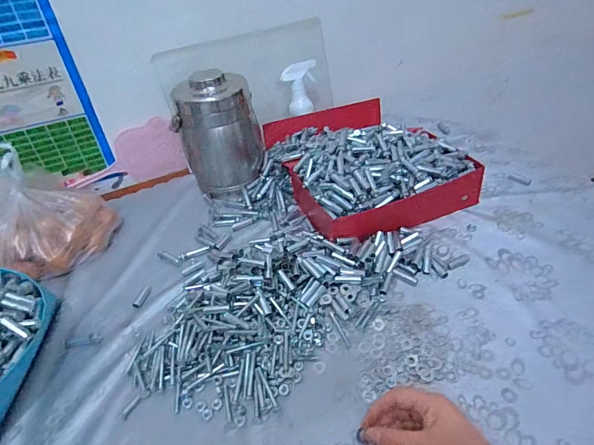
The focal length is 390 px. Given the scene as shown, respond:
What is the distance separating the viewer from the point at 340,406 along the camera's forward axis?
0.46m

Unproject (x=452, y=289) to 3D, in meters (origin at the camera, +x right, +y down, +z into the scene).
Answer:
(0.230, 0.098, 0.571)

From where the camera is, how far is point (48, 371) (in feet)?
1.74

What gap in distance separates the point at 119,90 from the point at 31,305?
0.49 m

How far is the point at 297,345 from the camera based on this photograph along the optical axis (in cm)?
51.1

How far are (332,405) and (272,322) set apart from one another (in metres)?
0.13

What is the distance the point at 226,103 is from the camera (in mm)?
727

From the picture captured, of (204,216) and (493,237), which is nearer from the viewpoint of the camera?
(493,237)

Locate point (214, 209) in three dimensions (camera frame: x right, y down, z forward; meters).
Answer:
(-0.167, -0.027, 0.784)

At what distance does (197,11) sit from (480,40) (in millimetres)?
945

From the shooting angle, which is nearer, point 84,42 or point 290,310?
point 290,310

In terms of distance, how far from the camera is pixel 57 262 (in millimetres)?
661

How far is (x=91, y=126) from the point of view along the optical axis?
2.673 ft

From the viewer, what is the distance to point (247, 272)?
579mm

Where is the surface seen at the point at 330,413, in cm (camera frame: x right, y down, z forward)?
(3.9, 22.3, 45.1)

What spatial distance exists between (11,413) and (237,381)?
28.7cm

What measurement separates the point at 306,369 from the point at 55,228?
50.8cm

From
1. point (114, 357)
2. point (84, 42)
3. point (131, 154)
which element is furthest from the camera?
point (131, 154)

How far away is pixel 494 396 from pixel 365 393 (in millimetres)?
145

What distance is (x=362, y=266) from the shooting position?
0.59 m

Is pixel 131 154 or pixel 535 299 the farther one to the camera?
pixel 131 154

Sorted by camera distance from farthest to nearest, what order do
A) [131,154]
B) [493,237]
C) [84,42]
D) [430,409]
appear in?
[131,154] > [84,42] > [493,237] > [430,409]

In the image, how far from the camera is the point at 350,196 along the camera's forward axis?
62.9 centimetres
